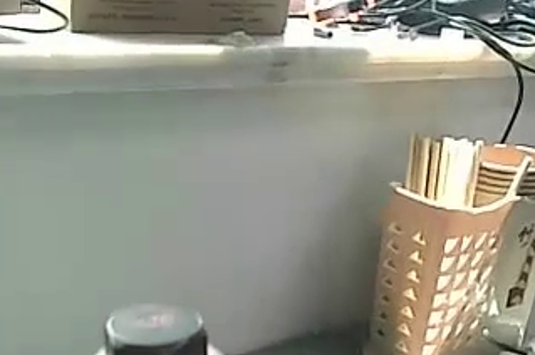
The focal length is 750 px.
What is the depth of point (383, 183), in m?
0.68
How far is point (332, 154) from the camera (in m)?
0.64
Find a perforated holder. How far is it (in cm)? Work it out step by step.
Location: (440, 250)
Edges: (378, 280), (490, 295)
Size in the image = √((490 - 378)² + (295 - 280)²) = 113 px
Physical size ≈ 9.1 cm
Depth = focal length × physical size / size in the image = 750 × 9.1 / 113 = 60.4 cm
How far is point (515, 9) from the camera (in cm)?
72.5
